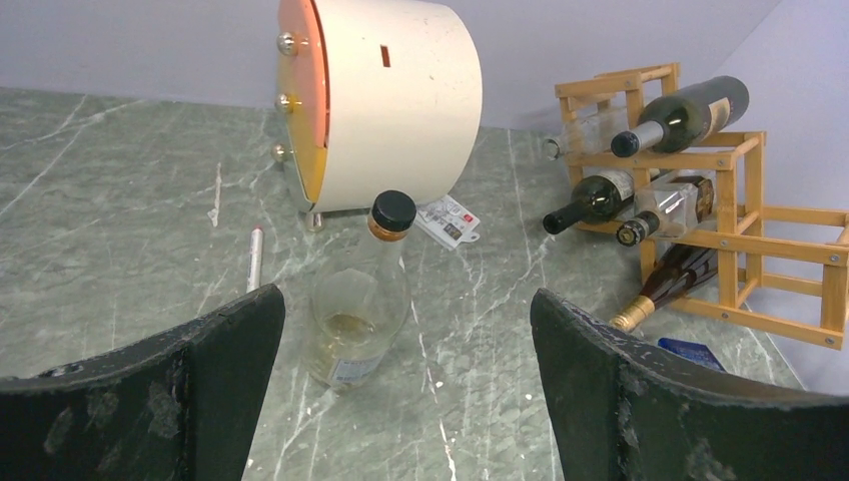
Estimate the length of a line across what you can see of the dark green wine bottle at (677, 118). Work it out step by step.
Real span ≈ 6.9 cm
Edge pixels: (667, 95), (691, 146)
Span in pixels = √((691 - 667)² + (146 - 95)²) = 56 px
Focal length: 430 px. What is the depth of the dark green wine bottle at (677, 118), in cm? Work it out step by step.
Depth = focal length × real span / span in pixels = 430 × 6.9 / 56 = 53.0 cm
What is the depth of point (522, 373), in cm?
52.9
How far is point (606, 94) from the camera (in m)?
0.617
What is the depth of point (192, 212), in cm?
52.1
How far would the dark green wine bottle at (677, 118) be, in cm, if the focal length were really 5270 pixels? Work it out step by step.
Depth = focal length × real span / span in pixels = 5270 × 6.9 / 56 = 649.3 cm
